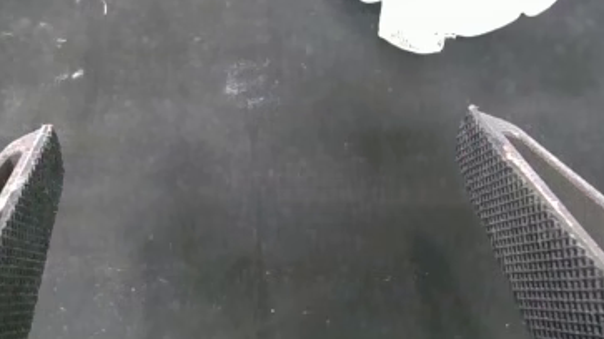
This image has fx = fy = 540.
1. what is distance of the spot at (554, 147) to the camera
232 millimeters
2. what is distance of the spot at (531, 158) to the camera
107 millimeters
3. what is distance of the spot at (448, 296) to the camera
201 millimeters
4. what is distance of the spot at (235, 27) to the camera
233 millimeters
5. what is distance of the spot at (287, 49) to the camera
232 millimeters
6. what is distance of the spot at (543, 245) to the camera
97 millimeters
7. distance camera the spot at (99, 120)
206 millimeters
